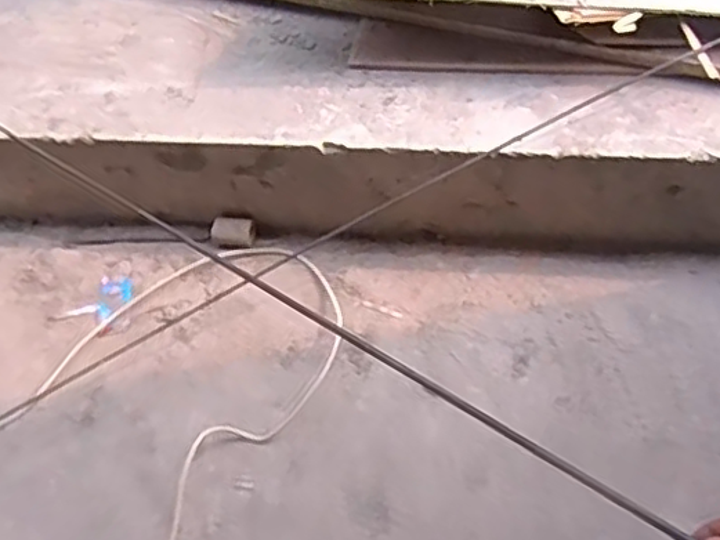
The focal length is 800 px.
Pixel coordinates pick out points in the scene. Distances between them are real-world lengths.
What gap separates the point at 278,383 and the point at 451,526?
0.433 m

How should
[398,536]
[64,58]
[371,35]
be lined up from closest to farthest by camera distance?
[398,536], [371,35], [64,58]

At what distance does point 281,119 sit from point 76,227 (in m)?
0.591

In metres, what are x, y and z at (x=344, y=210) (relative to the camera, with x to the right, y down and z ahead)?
(-0.026, -0.129, 1.707)

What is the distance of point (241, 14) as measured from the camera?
178.7cm

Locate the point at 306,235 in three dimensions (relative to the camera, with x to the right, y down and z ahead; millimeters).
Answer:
(-110, -81, 1796)

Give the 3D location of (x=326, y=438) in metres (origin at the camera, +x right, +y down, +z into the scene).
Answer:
(-0.050, 0.298, 1.531)

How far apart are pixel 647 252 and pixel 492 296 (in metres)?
0.331

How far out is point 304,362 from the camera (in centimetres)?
162.2

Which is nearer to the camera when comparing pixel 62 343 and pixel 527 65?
pixel 527 65

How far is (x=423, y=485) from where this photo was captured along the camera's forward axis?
4.773 ft

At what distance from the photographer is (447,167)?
59.64 inches

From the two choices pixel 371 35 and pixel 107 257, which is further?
pixel 107 257

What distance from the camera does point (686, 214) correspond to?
4.844 ft

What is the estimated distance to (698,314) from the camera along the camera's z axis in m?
1.467

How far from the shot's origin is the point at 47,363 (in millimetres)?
1733

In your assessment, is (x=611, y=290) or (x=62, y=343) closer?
(x=611, y=290)

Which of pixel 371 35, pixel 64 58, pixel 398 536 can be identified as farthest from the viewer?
pixel 64 58

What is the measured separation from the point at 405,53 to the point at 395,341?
1.901ft

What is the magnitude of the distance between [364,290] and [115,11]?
0.880 m

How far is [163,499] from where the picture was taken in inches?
62.78

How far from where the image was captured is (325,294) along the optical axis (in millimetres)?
1692

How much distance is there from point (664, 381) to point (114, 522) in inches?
40.07
